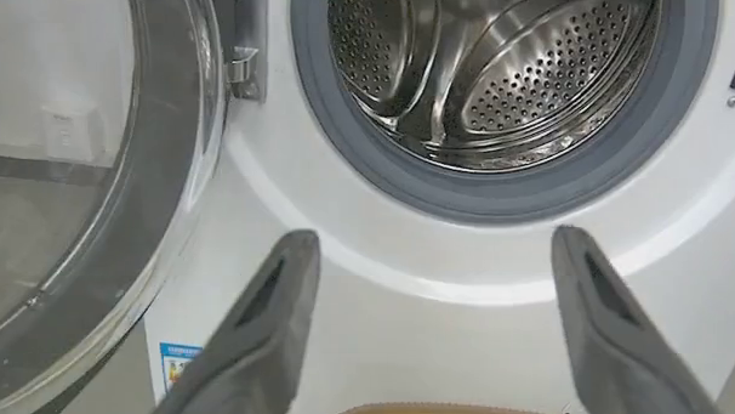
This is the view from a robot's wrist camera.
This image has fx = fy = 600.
- For this image, is the spot at pixel (718, 355) less than 200 millimeters away from the camera? (yes/no)
- No
- For this image, is the spot at pixel (114, 74) less than 700 millimeters away from the camera? (yes/no)
- Yes
- For this image, is the spot at pixel (206, 259) less than 200 millimeters away from the camera? (yes/no)
- No
- For this image, is the spot at pixel (472, 318) less than 300 millimeters away from the camera? (yes/no)
- No
- For this image, is the spot at pixel (624, 185) less than 300 millimeters away from the camera? (yes/no)
- No
- For this image, is the spot at pixel (615, 148) less than 700 millimeters away from the camera? (yes/no)
- Yes
- Distance of the spot at pixel (432, 336) from the lens?
- The distance from the camera to the spot at pixel (432, 336) is 586 millimeters.
